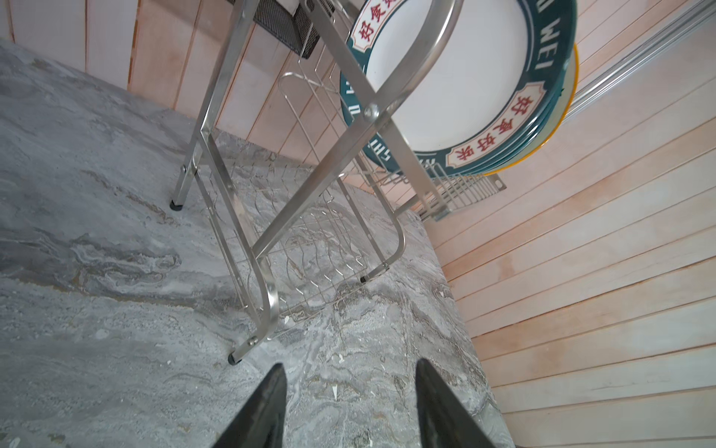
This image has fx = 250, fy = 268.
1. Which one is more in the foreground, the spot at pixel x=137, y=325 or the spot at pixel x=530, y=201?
I'd say the spot at pixel x=137, y=325.
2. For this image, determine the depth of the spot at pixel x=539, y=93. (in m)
Roughly 0.192 meters.
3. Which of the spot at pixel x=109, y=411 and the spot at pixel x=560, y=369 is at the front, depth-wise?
The spot at pixel x=109, y=411 is closest.
